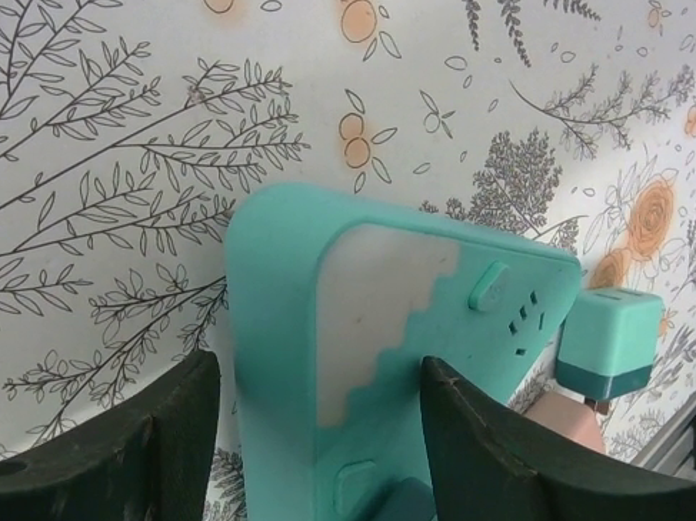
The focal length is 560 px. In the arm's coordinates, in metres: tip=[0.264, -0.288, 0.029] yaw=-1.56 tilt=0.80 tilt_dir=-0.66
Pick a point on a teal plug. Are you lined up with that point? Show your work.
Teal plug: pixel (609, 340)
Where the gripper would land, going straight down: (315, 365)
Offset right in the image ≈ 0.152 m
Offset up in the image ≈ -0.025 m, after correcting for the viewing angle (in raw pixels, the point is above the landing spot)
Image right, in the arm's axes = (cos(yaw), sin(yaw)) = (cos(-1.56), sin(-1.56)) = (0.011, -1.000)
Image up, in the arm's axes = (-sin(yaw), cos(yaw)) = (1.000, 0.011)
Move = offset right × image right + offset up × image up = 0.152 × (0.011, -1.000) + (-0.025) × (1.000, 0.011) = (-0.023, -0.152) m
Goal = tip + move = (0.264, -0.288) + (-0.023, -0.152) = (0.241, -0.440) m
Length of the move = √((-0.023)² + (-0.152)²) = 0.154 m
Lined up (within 0.02 m)? 0.154 ≥ 0.02, so no
